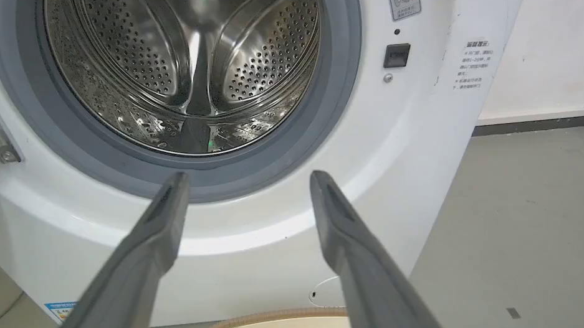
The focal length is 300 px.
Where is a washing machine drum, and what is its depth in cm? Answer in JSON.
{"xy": [199, 73], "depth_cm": 64.3}
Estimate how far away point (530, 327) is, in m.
0.524
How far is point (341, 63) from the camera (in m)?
0.291
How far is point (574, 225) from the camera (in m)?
0.683
